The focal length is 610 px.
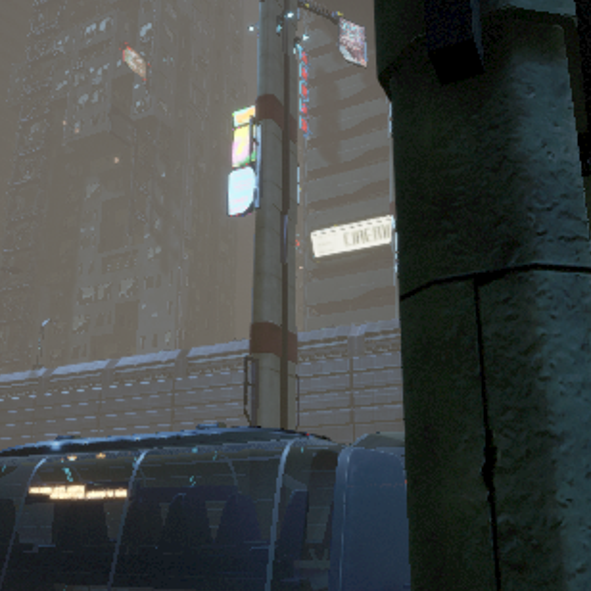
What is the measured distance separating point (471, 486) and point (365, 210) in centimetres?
4856

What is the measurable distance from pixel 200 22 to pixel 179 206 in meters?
23.3

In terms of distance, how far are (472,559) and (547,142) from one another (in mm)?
1374

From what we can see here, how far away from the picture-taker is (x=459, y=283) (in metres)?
2.00

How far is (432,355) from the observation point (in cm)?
198

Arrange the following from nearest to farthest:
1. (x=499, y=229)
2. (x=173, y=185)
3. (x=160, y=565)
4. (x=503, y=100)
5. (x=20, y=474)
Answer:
1. (x=499, y=229)
2. (x=503, y=100)
3. (x=160, y=565)
4. (x=20, y=474)
5. (x=173, y=185)

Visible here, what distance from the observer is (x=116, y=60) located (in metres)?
69.6

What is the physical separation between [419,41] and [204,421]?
36.0 m

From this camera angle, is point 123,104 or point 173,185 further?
point 123,104

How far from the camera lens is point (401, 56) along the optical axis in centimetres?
241

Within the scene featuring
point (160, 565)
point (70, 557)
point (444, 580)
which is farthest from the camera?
point (70, 557)

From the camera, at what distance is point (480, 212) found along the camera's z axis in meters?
2.04

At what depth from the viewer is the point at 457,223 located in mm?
2067

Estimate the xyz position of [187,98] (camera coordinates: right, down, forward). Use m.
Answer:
(-10.88, -20.16, 67.17)

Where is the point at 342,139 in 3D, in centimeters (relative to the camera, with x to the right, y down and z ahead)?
(431, -1330, 5418)

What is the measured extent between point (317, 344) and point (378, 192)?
20.2 m

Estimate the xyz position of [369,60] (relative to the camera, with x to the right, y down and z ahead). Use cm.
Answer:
(664, -2005, 5455)

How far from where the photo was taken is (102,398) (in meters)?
41.2

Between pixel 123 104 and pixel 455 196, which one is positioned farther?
pixel 123 104

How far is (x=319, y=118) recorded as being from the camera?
54.5 meters

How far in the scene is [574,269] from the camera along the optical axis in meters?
1.91

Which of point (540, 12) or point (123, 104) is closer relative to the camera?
point (540, 12)

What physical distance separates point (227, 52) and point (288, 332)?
6221 cm
